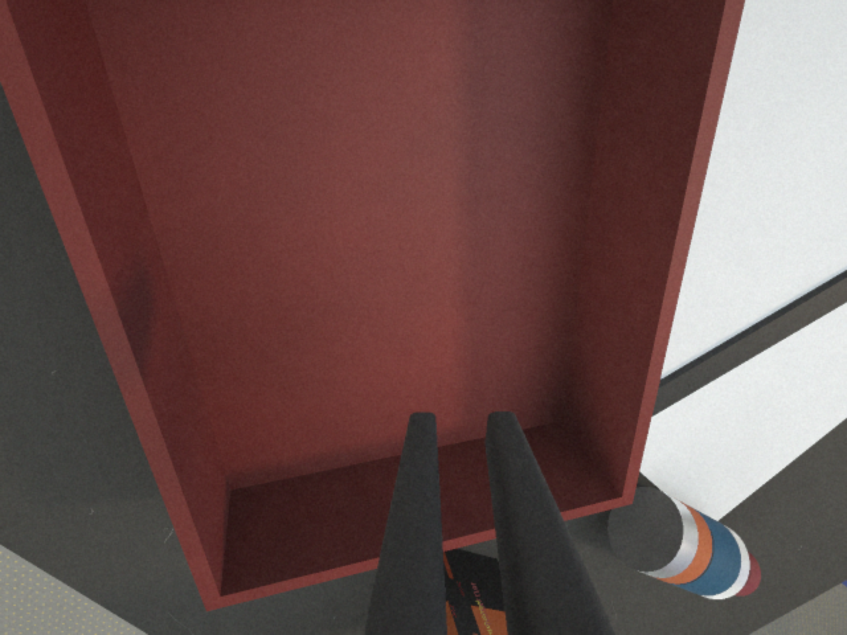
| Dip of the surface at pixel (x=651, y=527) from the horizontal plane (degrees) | 90 |
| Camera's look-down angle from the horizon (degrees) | 59 |
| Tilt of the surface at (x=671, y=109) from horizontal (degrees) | 90 |
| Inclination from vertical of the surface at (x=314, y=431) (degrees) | 90 |
